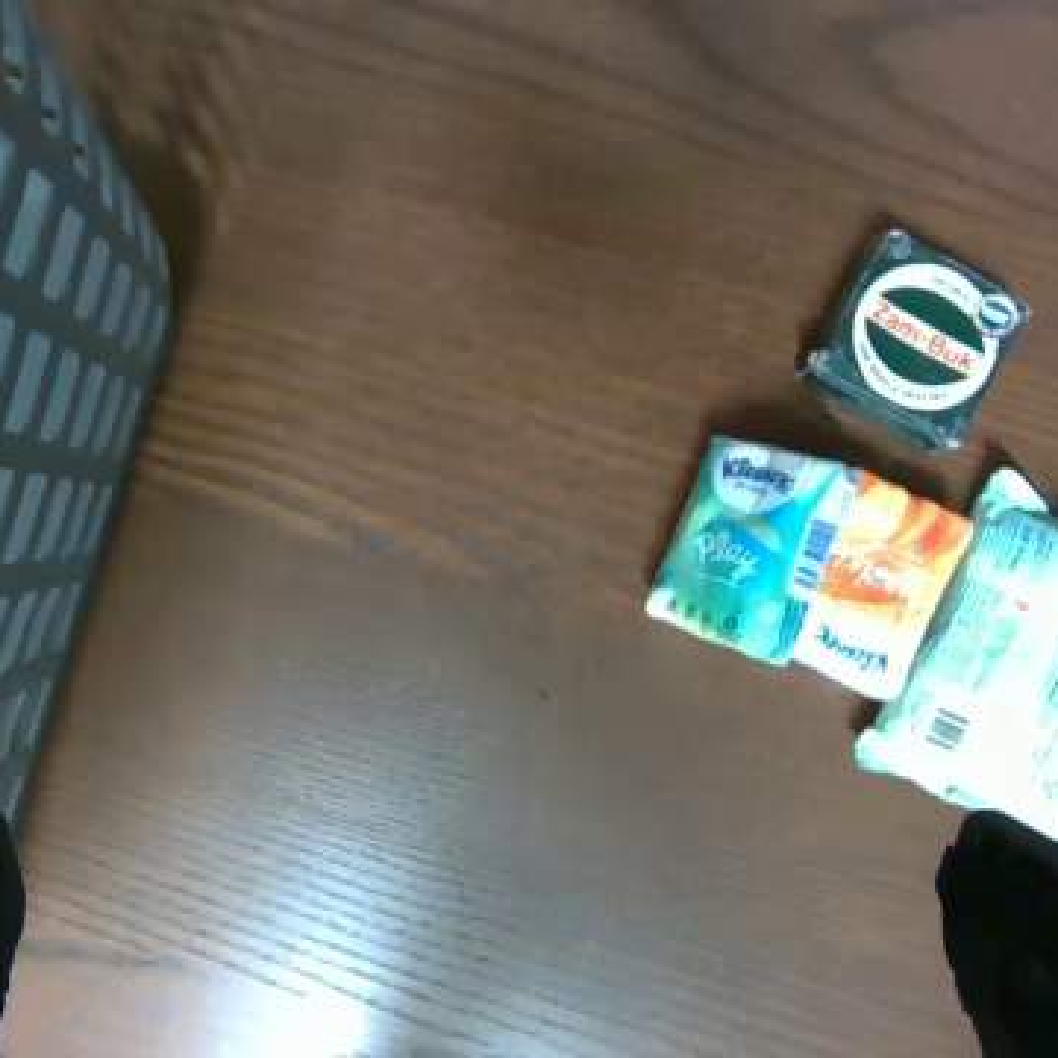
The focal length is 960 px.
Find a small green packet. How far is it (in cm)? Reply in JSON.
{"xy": [924, 327], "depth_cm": 35.9}
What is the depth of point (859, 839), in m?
0.376
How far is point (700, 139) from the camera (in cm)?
38.8
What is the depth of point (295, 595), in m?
0.384
